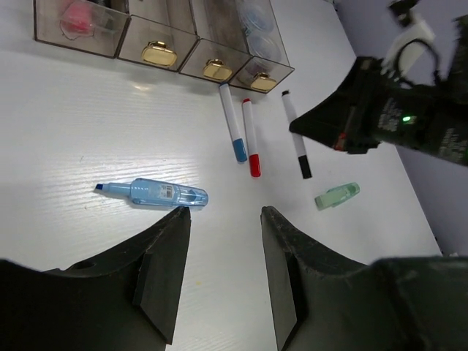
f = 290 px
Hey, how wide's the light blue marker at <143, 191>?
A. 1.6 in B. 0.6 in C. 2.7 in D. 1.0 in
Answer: D
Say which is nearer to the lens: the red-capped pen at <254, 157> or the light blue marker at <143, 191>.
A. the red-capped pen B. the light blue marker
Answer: B
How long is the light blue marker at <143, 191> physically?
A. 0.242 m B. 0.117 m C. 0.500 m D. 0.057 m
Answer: B
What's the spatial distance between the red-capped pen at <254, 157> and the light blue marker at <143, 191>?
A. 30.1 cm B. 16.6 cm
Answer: B
